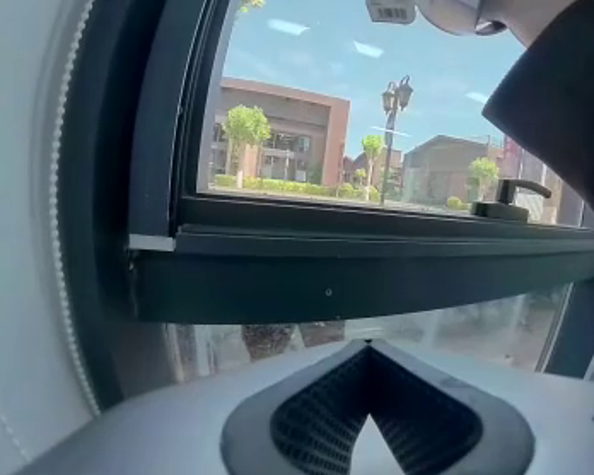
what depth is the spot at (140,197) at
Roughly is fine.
179 mm
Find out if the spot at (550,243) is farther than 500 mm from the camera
No
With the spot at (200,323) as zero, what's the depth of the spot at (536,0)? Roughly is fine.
-161 mm
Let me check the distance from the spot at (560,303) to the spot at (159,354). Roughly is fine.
849 mm
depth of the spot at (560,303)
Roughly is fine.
448 mm
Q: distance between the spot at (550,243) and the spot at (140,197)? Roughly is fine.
511 mm
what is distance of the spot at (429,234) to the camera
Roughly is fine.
245 mm
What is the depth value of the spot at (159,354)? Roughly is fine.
272 mm
